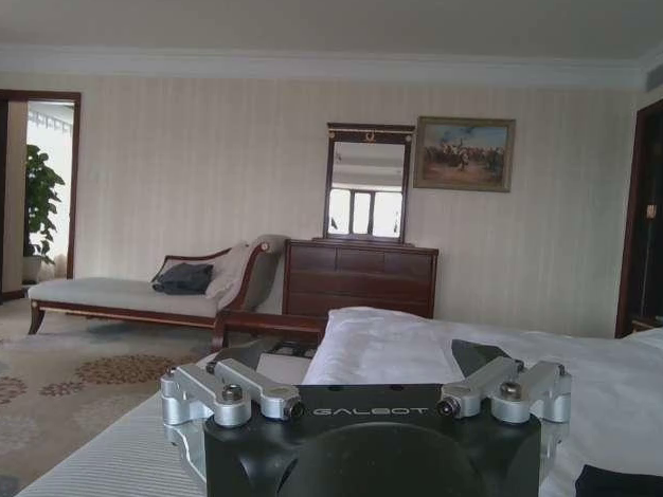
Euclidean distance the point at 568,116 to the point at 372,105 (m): 1.64
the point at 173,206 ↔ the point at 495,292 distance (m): 2.97
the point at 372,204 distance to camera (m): 3.61
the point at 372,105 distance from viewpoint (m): 3.63
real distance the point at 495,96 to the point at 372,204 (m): 1.38
